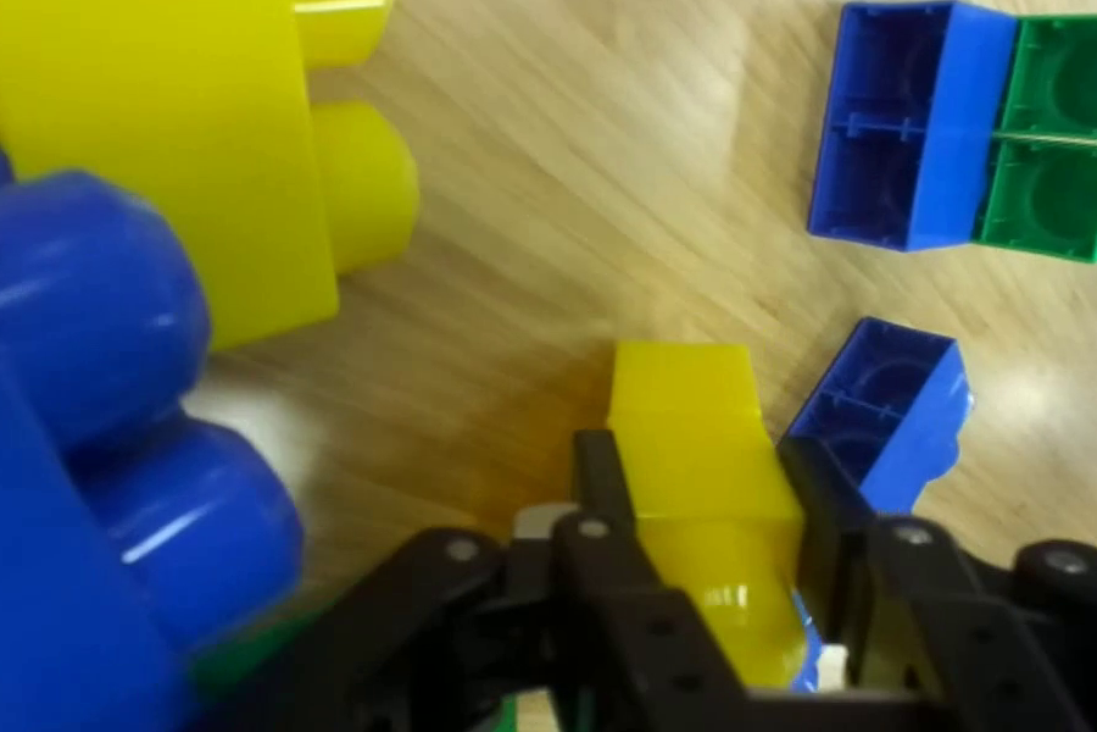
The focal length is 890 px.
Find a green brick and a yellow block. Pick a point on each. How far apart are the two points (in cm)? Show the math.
Green brick: pixel (1092, 59), depth ≈ 23.5 cm
Yellow block: pixel (117, 53), depth ≈ 10.2 cm
Gap across the image ≈ 19.8 cm
Depth gap = 23.5 - 10.2 = 13.3 cm
Total distance = √(gap across the image² + depth gap²) = √(19.8² + 13.3²) = 23.9 cm
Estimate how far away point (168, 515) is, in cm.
9.9
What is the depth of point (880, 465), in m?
0.260
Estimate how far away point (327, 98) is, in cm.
15.4
